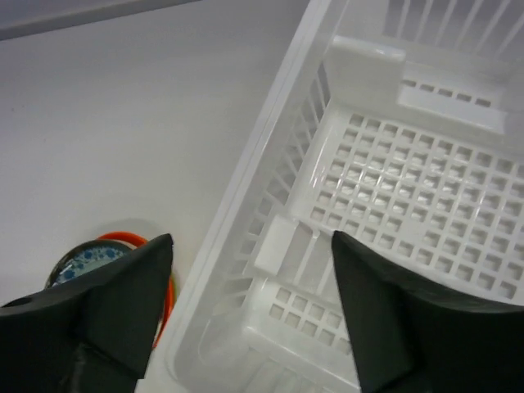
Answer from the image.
Relative to the jaws, the side-to-side position of the white dish rack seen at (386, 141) is 6 inches to the right.
Ignoring sideways offset, the white dish rack is ahead of the fingertips along the approach axis by 8 inches.
